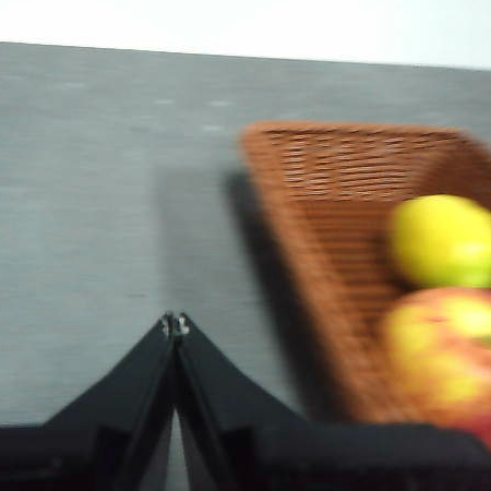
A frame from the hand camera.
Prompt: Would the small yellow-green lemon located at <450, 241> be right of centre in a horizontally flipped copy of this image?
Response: no

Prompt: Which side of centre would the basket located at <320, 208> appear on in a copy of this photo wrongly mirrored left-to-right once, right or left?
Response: left

